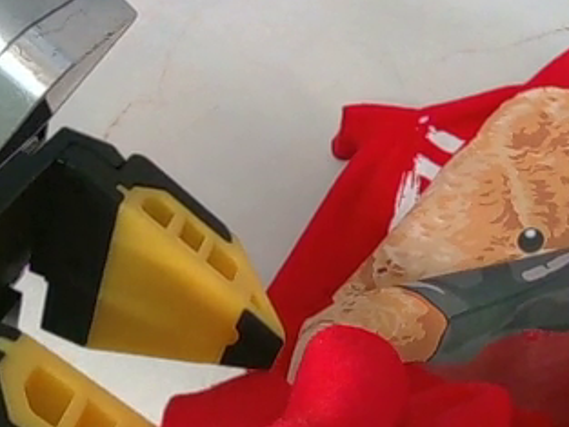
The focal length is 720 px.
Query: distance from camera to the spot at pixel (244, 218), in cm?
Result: 39.1cm.
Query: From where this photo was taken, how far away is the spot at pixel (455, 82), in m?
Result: 0.388m.
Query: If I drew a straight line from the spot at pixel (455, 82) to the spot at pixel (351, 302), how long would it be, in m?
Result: 0.173m.
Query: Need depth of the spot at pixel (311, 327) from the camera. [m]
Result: 0.278m.
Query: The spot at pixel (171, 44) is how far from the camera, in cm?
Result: 50.4cm.
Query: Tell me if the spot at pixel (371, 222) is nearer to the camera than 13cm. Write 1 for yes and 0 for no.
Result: 0
